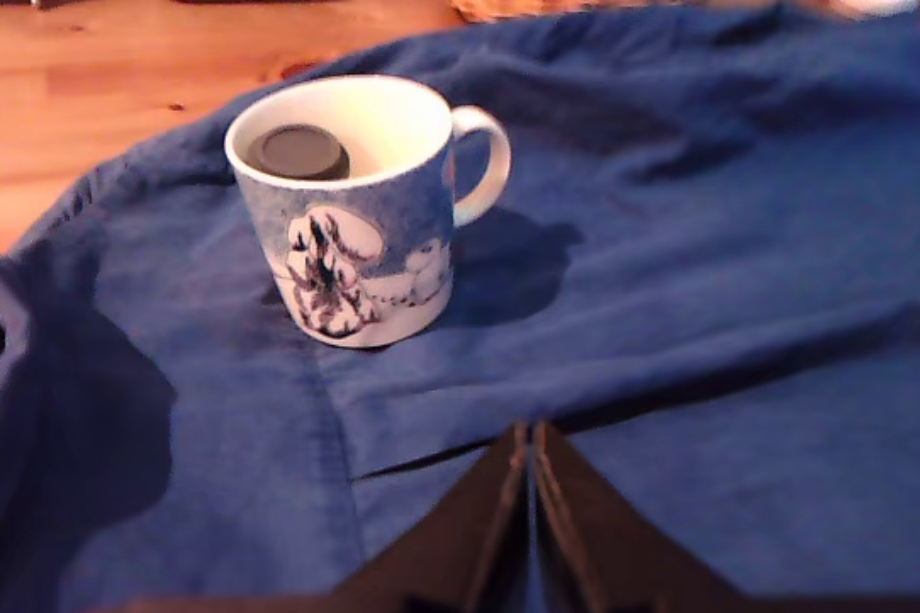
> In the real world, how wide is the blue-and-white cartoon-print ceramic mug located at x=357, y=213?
About 11.1 centimeters
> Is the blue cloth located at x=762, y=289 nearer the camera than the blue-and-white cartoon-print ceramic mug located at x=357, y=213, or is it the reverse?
The blue-and-white cartoon-print ceramic mug
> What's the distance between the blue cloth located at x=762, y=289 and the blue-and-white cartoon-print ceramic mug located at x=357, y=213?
About 20.0 centimeters
